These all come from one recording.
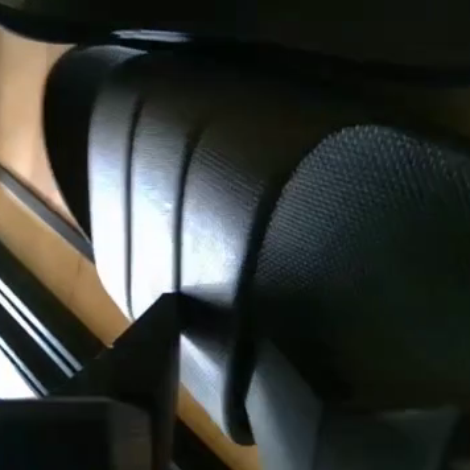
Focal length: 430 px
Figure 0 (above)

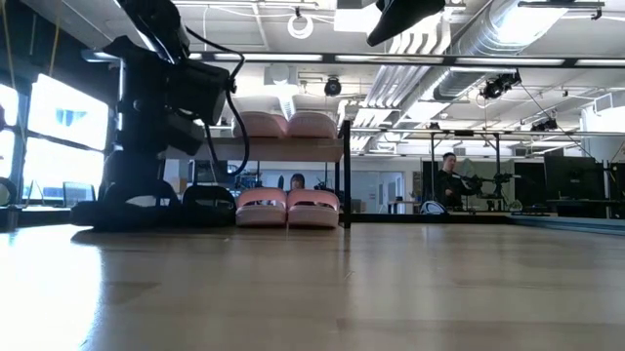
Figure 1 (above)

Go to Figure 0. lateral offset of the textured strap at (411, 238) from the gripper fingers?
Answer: 1.4in right
